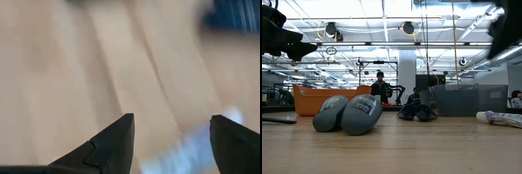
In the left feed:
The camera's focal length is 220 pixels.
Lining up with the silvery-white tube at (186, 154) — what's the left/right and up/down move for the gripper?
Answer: right 0.022 m / down 0.070 m
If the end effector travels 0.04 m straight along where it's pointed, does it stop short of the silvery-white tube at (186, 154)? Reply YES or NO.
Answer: YES
